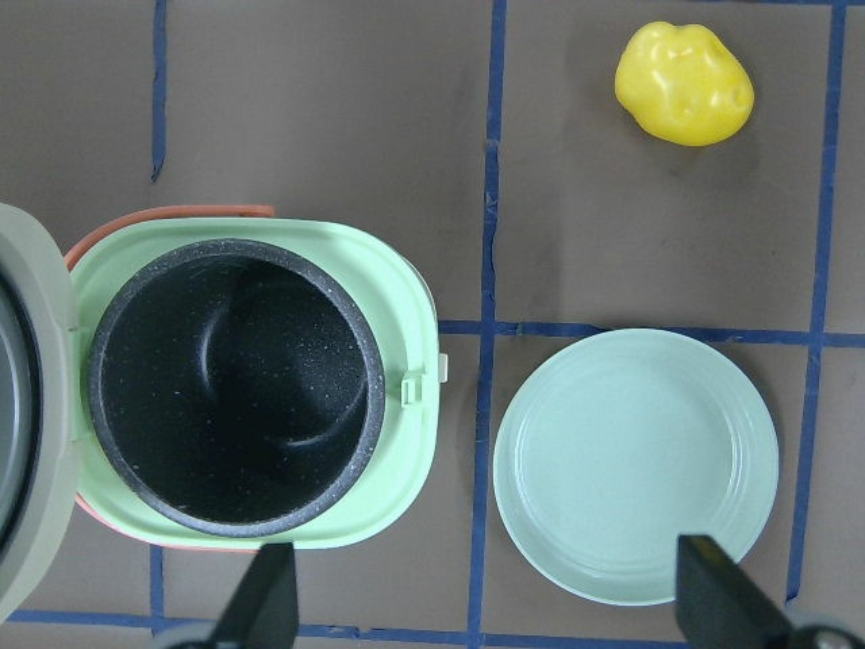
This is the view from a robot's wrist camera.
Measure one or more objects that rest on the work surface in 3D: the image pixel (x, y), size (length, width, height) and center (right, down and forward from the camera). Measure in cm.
yellow bell pepper: [683, 85]; [8.9, 6.4, 4.9]; [16.4, -15.7, 41.8] cm

